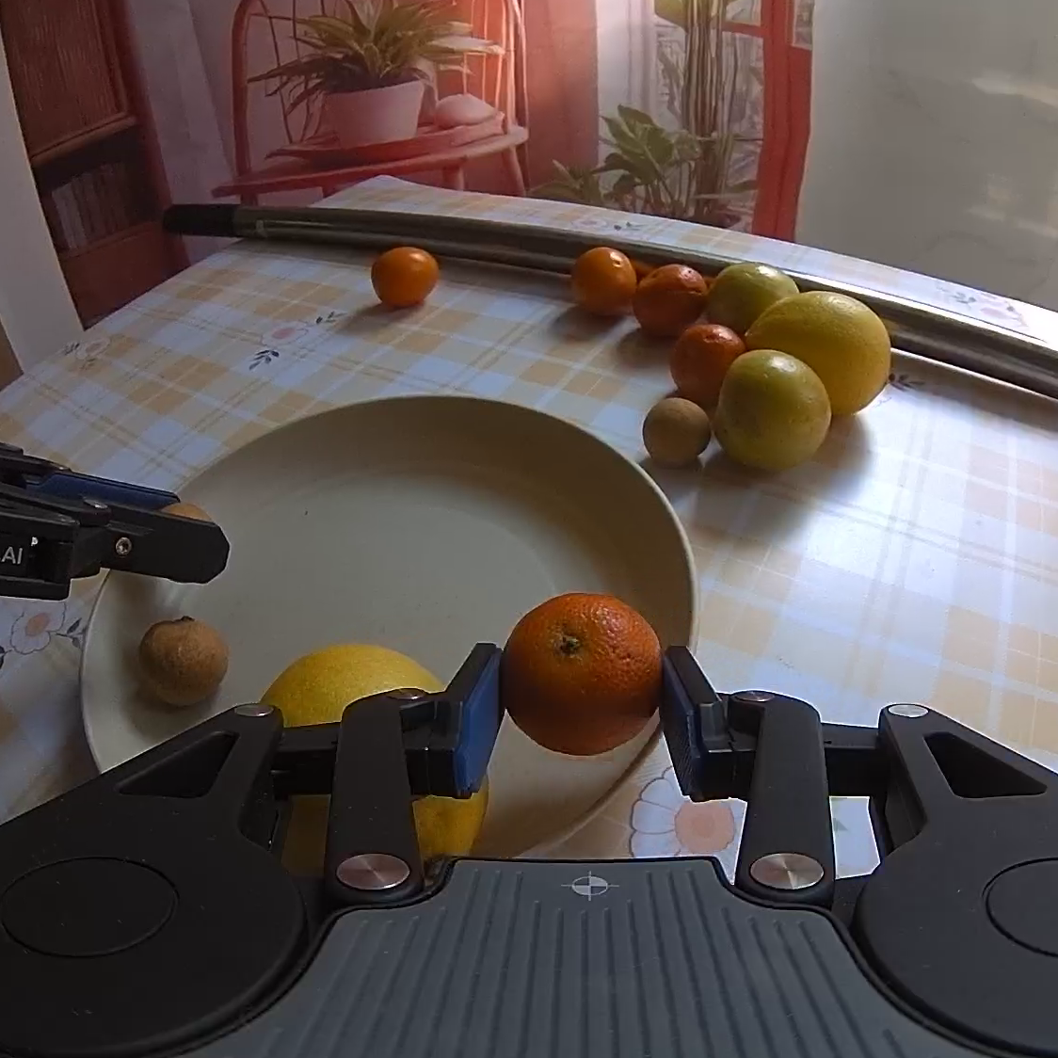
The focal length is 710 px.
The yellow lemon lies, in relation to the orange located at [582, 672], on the left side of it in the image.
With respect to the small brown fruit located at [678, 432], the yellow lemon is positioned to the left in the frame.
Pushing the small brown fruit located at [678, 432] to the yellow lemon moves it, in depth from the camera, closer
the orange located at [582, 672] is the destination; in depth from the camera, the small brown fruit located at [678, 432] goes closer
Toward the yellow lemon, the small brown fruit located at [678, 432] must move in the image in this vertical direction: down.
